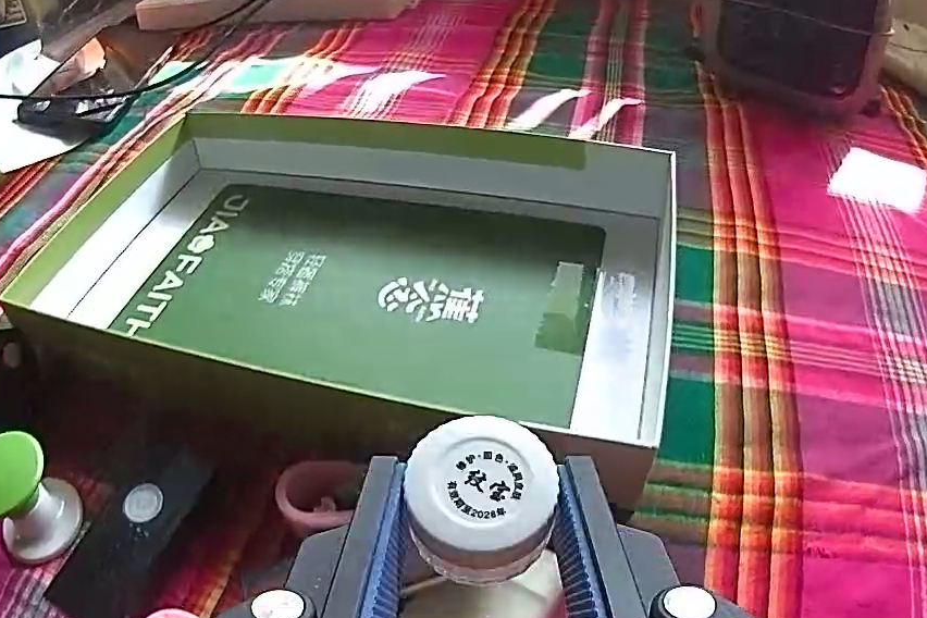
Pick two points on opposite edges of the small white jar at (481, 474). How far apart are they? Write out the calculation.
True size ≈ 3.0 cm
Edges: (481, 416), (481, 584)
Apparent size = 584 − 416 = 168 px
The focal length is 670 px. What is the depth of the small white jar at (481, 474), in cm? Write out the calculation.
Distance from the camera = focal length × true size ÷ apparent size = 670 × 3.0 ÷ 168 = 12.0 cm
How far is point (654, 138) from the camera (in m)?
0.348
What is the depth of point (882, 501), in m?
0.185
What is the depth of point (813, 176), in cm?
32.2
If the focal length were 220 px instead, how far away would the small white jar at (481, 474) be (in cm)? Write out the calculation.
Distance from the camera = focal length × true size ÷ apparent size = 220 × 3.0 ÷ 168 = 3.9 cm
